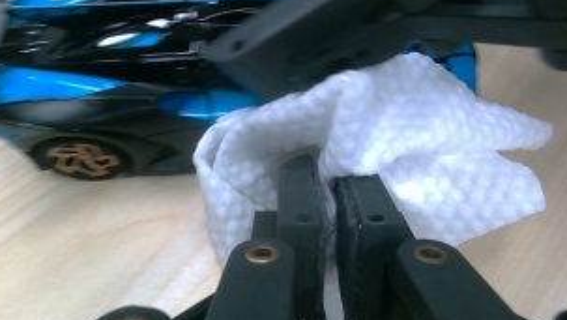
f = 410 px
### Could you tell me how far apart the spot at pixel (474, 160) and the spot at pixel (431, 107) really are, in cm? Format: JSON
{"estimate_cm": 1.5}

### Can you measure the spot at pixel (116, 146) to the spot at pixel (541, 240), in cm? Format: JSON
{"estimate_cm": 12.3}

### I'd like the distance from the camera to the spot at pixel (541, 240). I need it in cm. Format: JSON
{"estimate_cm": 11.8}

### What's the camera's distance to the spot at pixel (431, 107), in cm? Format: JSON
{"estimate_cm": 8.6}

### Between the spot at pixel (47, 191) and the spot at pixel (49, 137), what's the distance, in cm? Format: JSON
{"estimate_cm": 2.3}

### Tell which is farther away: the spot at pixel (47, 191) or the spot at pixel (474, 160). Format: JSON
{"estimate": "spot at pixel (47, 191)"}

